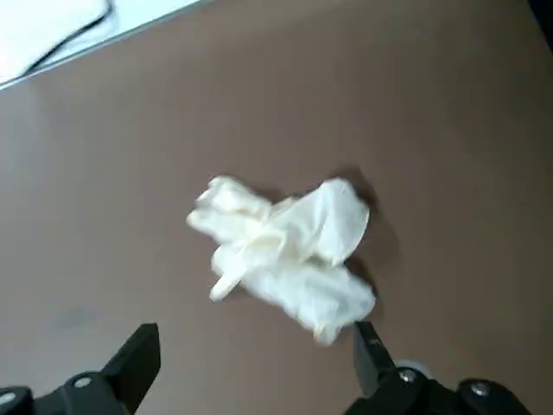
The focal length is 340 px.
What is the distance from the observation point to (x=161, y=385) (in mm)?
348

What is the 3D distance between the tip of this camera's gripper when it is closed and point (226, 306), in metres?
0.208

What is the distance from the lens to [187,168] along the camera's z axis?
0.358 meters

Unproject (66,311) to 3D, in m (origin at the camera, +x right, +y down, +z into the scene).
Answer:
(-0.222, 0.108, 0.349)

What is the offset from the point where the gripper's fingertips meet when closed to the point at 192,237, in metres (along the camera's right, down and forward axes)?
(-0.082, -0.024, 0.200)

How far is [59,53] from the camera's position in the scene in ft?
1.190

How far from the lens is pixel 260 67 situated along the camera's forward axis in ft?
1.193

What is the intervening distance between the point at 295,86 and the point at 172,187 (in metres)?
0.171

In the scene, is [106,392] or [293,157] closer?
[106,392]

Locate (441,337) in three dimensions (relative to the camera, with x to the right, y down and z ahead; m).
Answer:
(0.174, 0.137, 0.354)

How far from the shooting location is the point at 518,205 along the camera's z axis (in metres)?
0.362

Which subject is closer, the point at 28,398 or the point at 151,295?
the point at 28,398

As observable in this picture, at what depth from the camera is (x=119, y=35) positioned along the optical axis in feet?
1.193

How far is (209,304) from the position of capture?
0.353m

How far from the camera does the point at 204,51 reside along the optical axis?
36.3cm

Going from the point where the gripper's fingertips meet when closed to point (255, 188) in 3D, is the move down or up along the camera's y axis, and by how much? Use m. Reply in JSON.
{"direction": "up", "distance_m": 0.077}

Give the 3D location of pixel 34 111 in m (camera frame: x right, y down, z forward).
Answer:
(-0.262, -0.106, 0.358)

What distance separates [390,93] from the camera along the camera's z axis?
36.4 cm

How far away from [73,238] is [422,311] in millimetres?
381

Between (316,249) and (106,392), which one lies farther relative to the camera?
(316,249)

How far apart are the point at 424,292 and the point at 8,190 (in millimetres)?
458

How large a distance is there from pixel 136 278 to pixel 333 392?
0.240 meters

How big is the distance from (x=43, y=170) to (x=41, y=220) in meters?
0.054

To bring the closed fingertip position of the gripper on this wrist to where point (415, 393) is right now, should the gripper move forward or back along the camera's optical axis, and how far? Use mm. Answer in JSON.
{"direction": "back", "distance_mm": 67}

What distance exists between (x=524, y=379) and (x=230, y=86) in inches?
17.48
